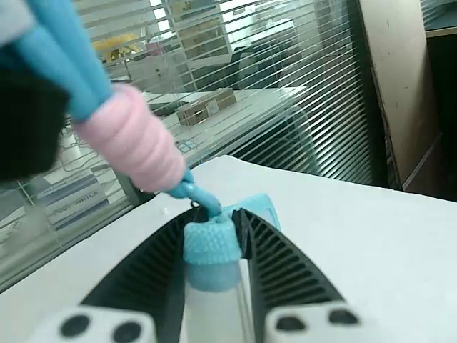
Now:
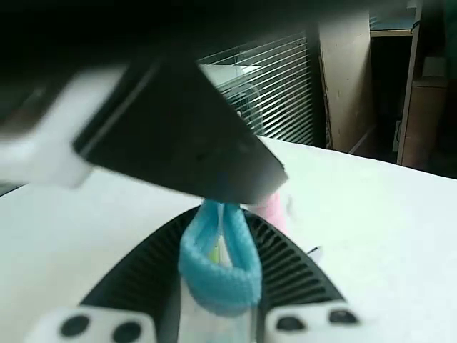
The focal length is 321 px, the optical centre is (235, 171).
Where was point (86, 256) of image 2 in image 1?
out of view
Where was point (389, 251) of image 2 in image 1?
out of view
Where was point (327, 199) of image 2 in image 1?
[431, 290]
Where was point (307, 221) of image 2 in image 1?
[408, 330]
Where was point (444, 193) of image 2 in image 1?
out of view
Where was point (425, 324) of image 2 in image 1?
out of view
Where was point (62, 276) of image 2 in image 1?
out of view
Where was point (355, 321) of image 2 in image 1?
on the gripper
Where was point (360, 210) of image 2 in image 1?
out of view
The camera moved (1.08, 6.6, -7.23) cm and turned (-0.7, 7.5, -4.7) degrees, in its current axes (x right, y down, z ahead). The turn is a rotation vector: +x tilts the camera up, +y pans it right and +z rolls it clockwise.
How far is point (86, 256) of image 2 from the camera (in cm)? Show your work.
Match in image 1: out of view, so can't triangulate
Estimated depth: about 31.0 cm
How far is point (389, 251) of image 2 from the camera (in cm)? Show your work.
Match in image 1: out of view, so can't triangulate
Estimated depth: about 27.3 cm
